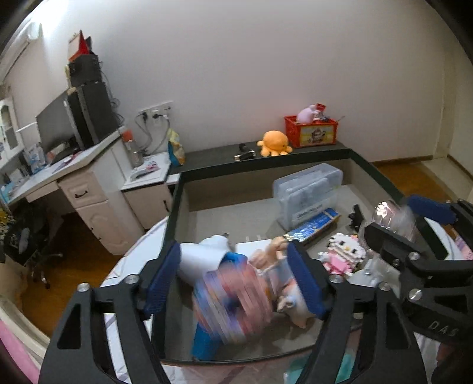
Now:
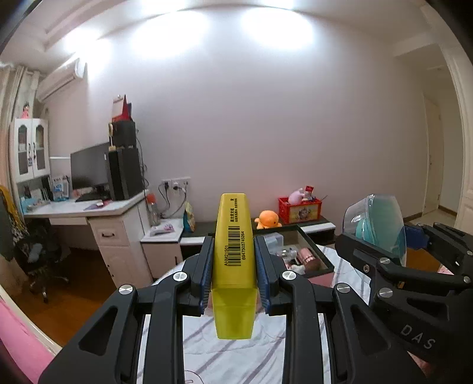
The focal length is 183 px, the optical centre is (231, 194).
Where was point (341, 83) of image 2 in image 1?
[352, 0]
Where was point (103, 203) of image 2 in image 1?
[72, 157]
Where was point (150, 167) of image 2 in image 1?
[122, 100]
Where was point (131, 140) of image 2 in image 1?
[95, 75]
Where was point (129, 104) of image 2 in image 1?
[88, 38]
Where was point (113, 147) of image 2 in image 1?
[73, 89]
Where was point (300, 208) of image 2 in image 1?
[312, 128]
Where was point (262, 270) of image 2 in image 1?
on the gripper
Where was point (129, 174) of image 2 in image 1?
[95, 113]
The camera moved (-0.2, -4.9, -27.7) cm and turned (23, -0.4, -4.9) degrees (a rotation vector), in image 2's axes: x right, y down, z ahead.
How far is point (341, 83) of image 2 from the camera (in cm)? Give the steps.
In image 1: (352, 0)
Lens distortion: too large to triangulate
Depth ~ 132.7 cm
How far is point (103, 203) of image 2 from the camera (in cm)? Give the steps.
In image 1: (72, 157)
Lens distortion: too large to triangulate
Depth ~ 109.5 cm
